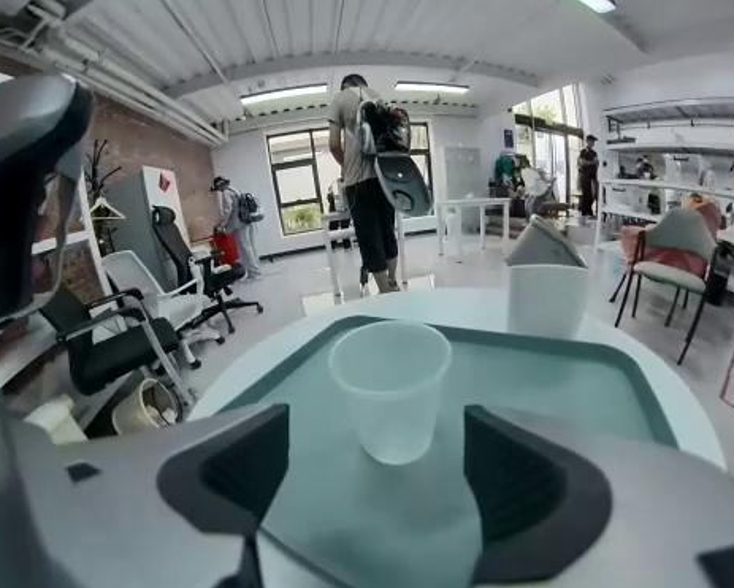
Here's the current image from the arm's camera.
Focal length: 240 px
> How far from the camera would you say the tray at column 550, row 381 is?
about 18 centimeters
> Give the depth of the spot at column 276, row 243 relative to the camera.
about 485 centimeters
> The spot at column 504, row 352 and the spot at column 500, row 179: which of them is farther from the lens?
the spot at column 500, row 179
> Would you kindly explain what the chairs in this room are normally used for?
They are normally used for sitting on.
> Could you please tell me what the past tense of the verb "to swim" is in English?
Swam
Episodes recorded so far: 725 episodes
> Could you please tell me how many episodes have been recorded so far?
725 episodes
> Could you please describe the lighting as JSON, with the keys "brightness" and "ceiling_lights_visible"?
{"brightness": "bright", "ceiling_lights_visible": true}
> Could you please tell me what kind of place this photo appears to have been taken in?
A bright indoor workspace
